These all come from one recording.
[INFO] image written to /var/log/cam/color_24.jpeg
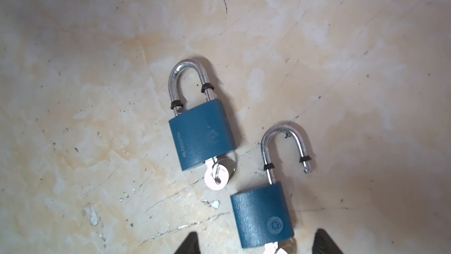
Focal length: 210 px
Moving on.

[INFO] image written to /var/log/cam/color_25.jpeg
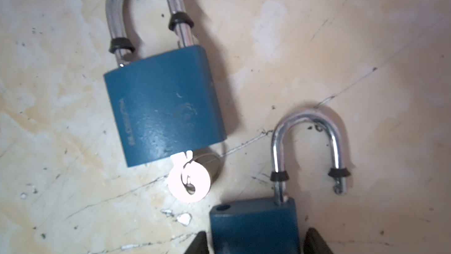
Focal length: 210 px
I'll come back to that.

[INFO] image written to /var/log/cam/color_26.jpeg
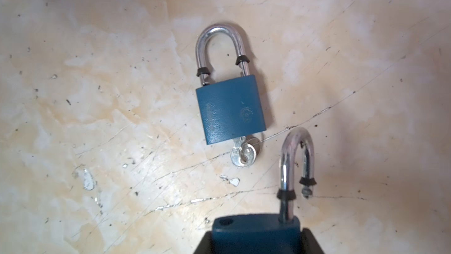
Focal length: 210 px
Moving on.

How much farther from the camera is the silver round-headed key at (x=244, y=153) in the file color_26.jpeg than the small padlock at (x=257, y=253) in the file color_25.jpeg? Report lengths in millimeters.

65mm

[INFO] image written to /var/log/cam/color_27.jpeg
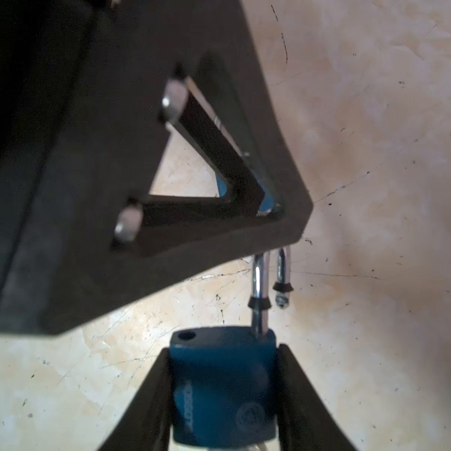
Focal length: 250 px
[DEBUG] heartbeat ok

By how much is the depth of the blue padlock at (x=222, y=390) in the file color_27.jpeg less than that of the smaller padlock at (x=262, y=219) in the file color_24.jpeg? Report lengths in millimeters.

57mm

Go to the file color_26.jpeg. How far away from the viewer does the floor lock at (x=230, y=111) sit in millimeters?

144mm

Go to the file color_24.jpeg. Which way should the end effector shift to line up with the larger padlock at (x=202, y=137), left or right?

left

